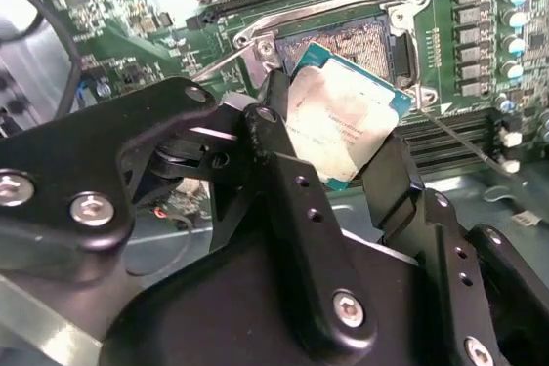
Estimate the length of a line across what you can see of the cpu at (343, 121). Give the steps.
Real size ≈ 4.5 cm
Edges: (291, 79), (378, 149)
Size in the image = √((378 - 291)² + (149 - 79)²) = 112 px
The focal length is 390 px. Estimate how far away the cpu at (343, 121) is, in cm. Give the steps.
Distance = focal length × real size / size in the image = 390 × 4.5 / 112 = 15.7 cm
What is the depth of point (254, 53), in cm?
20.7
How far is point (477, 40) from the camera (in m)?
0.204
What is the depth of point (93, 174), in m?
0.069
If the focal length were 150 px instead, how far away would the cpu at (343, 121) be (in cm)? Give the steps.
Distance = focal length × real size / size in the image = 150 × 4.5 / 112 = 6.0 cm
